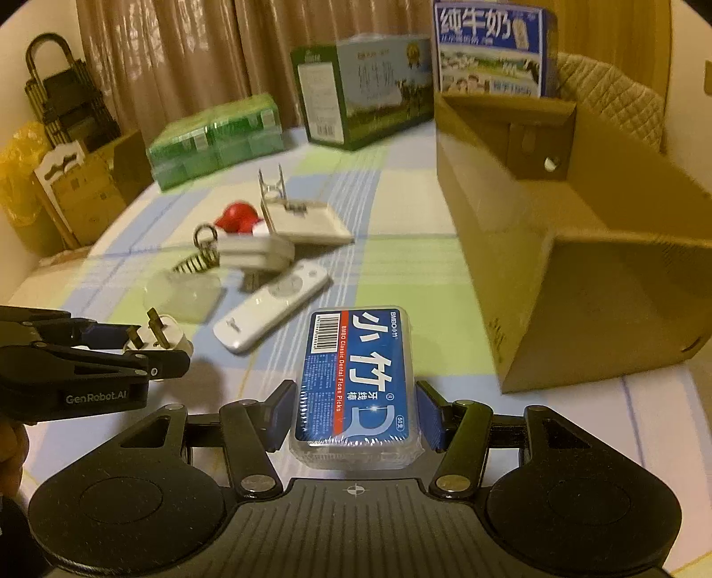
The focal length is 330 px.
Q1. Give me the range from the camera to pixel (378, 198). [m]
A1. Roughly 0.413 m.

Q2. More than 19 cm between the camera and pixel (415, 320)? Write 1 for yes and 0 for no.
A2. 1

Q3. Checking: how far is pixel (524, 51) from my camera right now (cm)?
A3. 38.0 cm, roughly.

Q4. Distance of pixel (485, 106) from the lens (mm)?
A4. Maybe 343 mm.

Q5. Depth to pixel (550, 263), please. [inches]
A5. I'd estimate 5.1 in.

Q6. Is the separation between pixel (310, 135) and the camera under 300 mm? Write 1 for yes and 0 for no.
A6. 0

